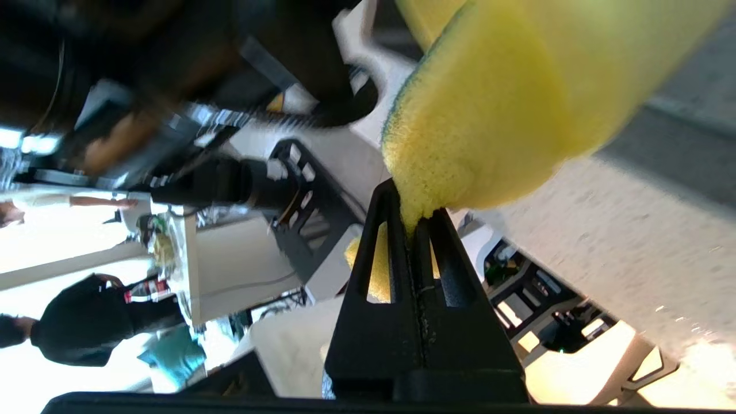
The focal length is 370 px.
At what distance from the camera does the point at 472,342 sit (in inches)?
2.97

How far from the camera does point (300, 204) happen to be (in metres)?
0.599

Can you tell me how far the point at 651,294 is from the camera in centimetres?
24.9

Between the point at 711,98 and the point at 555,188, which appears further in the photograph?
the point at 711,98

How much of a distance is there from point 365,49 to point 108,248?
13.192ft

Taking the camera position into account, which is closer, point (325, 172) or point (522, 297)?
point (325, 172)

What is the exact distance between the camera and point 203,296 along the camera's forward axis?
1.593m

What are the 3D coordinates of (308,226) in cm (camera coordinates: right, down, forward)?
(-9.6, 2.9, 58.8)

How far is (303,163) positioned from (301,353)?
0.368 metres

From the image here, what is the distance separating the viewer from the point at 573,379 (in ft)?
3.132

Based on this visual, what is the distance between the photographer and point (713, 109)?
0.363m

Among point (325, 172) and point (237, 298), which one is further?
point (237, 298)

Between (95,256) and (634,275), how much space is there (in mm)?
4236

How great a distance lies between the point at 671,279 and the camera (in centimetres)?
23.9

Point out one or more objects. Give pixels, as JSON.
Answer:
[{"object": "sponge", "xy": [489, 114]}]

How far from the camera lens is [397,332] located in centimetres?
7.9

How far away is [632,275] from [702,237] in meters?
0.048

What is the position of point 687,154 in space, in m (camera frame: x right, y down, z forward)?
(0.256, -0.043, 0.295)
